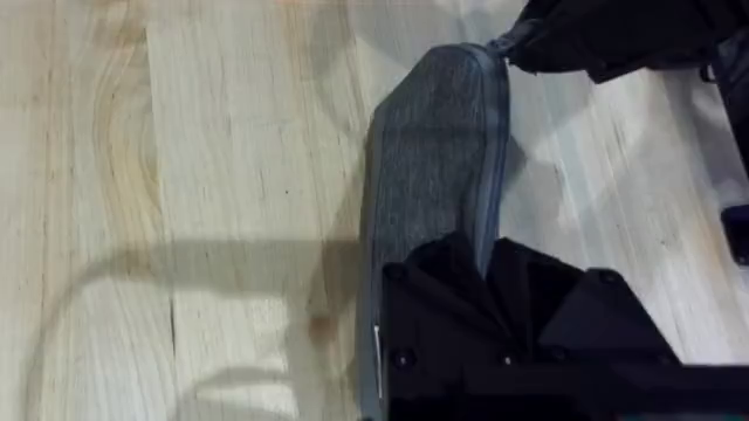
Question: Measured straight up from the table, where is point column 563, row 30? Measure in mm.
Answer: 139mm

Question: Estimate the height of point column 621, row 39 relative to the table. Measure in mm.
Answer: 150mm

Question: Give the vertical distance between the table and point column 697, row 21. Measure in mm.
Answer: 168mm

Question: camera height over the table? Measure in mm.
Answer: 273mm

